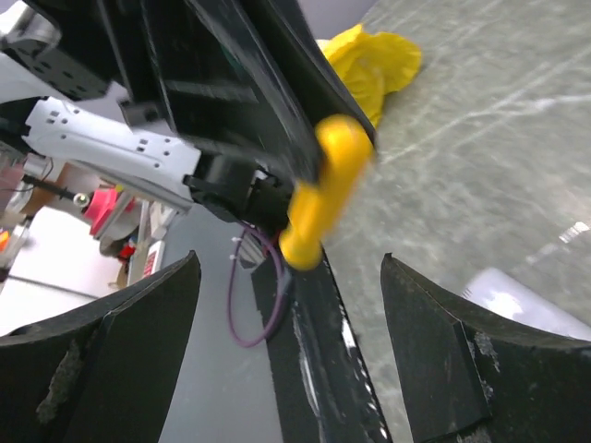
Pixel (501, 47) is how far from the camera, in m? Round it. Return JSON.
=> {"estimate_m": 0.38}
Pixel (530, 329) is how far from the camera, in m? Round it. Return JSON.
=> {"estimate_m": 0.08}
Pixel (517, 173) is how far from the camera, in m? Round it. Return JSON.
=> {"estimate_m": 0.31}
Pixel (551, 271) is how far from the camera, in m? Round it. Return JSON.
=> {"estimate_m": 0.26}
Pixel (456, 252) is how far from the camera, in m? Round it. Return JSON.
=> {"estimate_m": 0.32}
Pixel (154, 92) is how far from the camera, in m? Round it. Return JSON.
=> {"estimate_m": 0.16}
